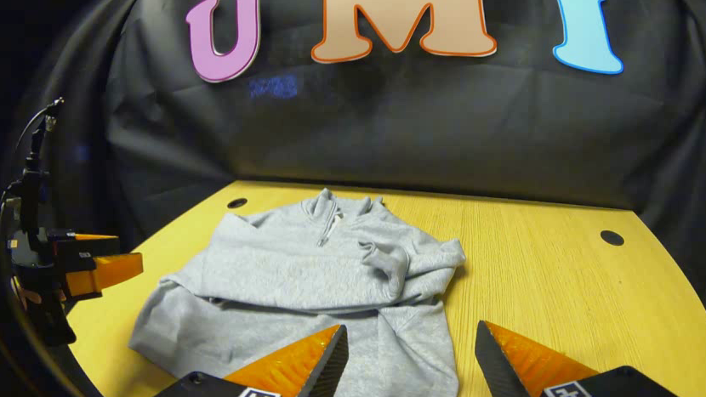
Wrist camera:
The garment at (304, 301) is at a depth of 0.30 m.
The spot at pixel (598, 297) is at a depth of 0.24 m.
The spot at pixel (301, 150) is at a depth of 0.65 m.
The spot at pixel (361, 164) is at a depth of 0.62 m.
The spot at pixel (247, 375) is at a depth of 0.08 m.
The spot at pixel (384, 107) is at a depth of 0.54 m.
